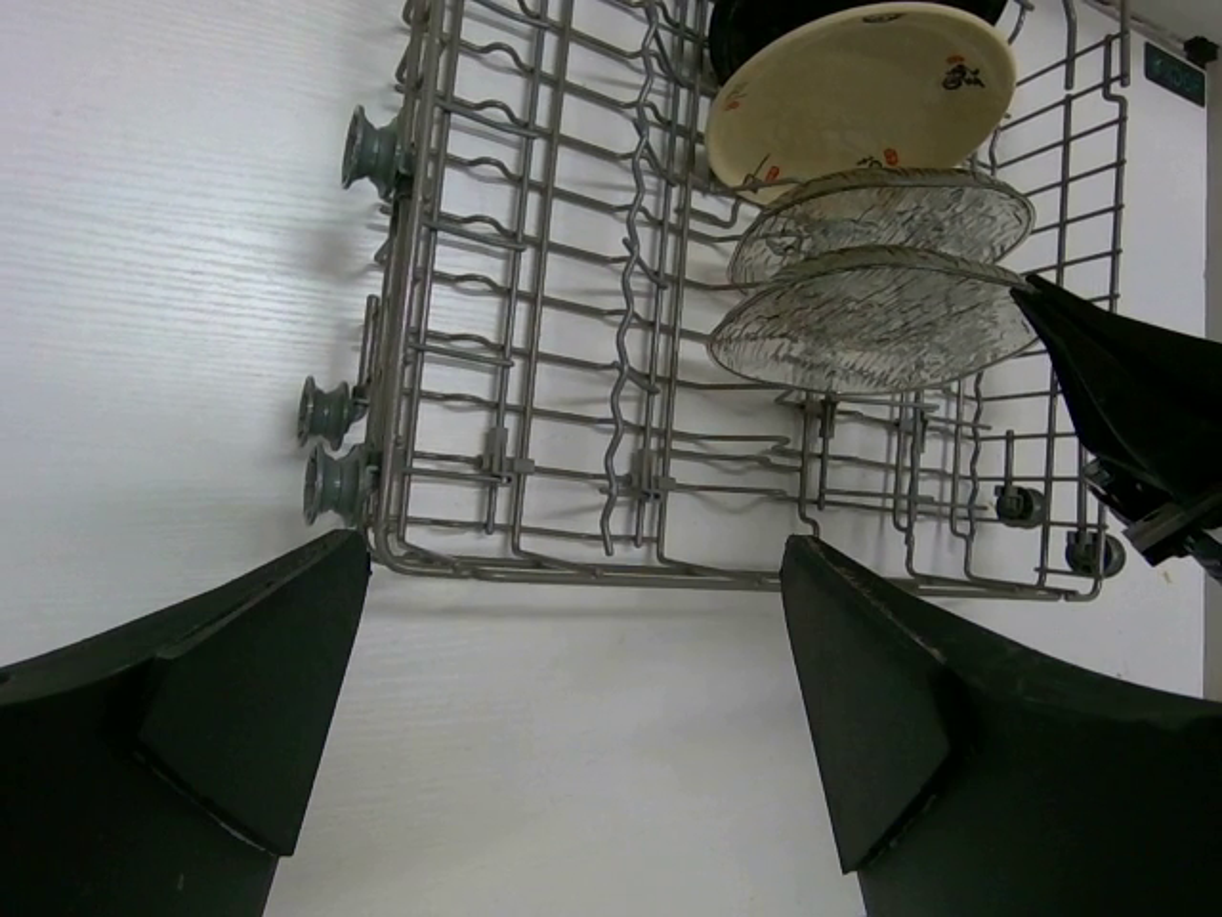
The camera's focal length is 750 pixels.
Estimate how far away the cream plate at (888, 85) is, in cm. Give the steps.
Real size ≈ 14.3 cm
Edge pixels: (713, 104), (1015, 76)
Apparent size = sqrt((1015 - 713)^2 + (104 - 76)^2) = 303 px
Distance = focal length * real size / apparent size = 750 * 14.3 / 303 = 35.4 cm
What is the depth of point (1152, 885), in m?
0.05
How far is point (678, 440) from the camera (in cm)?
42.6
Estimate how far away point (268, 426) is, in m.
0.33
